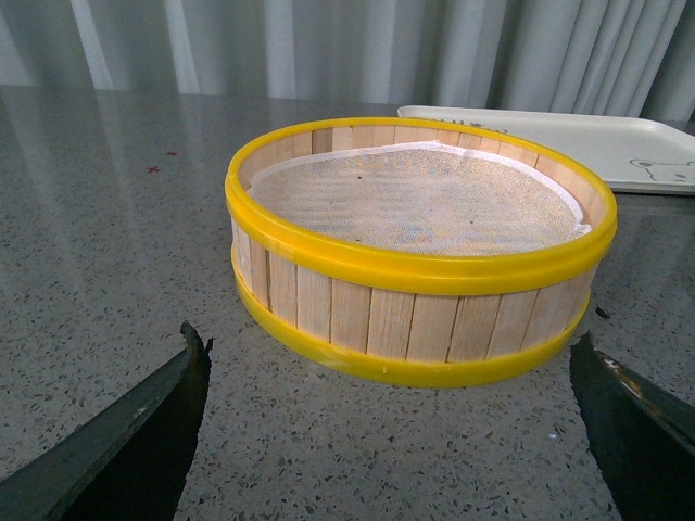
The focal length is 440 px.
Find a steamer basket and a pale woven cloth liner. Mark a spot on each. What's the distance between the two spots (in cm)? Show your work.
Steamer basket: at (384, 315), depth ≈ 18.0 cm
Pale woven cloth liner: at (432, 198), depth ≈ 31.2 cm
Offset across the image ≈ 8.3 cm
Depth offset = 31.2 - 18.0 = 13.2 cm
Straight-line distance = √(offset across the image² + depth offset²) = √(8.3² + 13.2²) = 15.6 cm
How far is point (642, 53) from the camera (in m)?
0.646
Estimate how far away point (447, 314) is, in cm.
17.6
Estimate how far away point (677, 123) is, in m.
0.697
